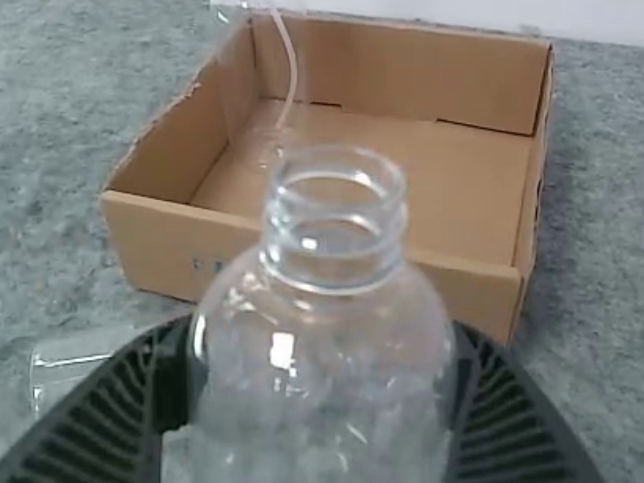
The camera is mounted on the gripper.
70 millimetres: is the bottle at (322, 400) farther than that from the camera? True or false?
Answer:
True.
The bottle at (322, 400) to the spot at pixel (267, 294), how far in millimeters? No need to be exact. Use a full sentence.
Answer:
Going straight from the bottle at (322, 400) to the spot at pixel (267, 294) covers 19 millimetres.
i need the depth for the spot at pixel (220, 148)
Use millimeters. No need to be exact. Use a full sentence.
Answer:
Along the camera's viewing axis, the spot at pixel (220, 148) is 364 millimetres out.
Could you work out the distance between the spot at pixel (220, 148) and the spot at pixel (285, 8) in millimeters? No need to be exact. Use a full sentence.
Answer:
Between the spot at pixel (220, 148) and the spot at pixel (285, 8), the distance is 81 millimetres.
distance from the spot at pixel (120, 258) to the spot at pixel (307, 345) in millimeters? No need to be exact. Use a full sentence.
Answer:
The actual distance between the spot at pixel (120, 258) and the spot at pixel (307, 345) is close to 195 millimetres.
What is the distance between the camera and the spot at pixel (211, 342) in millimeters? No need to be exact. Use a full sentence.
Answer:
The distance from the camera to the spot at pixel (211, 342) is 117 millimetres.
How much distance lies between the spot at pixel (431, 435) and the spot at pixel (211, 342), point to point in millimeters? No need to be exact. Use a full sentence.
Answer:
The actual distance between the spot at pixel (431, 435) and the spot at pixel (211, 342) is close to 38 millimetres.
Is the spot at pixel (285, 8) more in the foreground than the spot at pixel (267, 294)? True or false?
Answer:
False.
